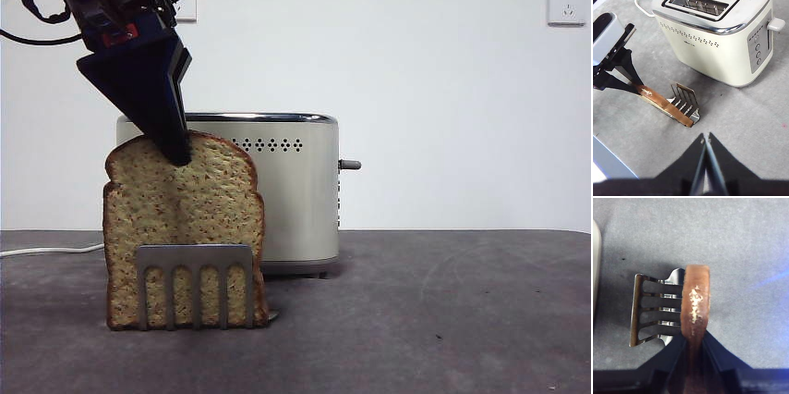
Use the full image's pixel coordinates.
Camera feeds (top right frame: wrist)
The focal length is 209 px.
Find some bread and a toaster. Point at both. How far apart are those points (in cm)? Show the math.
Bread: pixel (665, 107), depth ≈ 38.9 cm
Toaster: pixel (717, 33), depth ≈ 36.0 cm
Gap across the image ≈ 15.9 cm
Depth gap = 38.9 - 36.0 = 2.9 cm
Total distance = sqrt(gap across the image^2 + depth gap^2) = sqrt(15.9^2 + 2.9^2) = 16.2 cm
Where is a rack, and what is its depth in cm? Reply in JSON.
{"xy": [687, 101], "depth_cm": 51.3}
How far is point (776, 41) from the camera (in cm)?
54.9
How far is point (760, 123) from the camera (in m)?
0.437
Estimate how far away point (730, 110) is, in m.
0.472
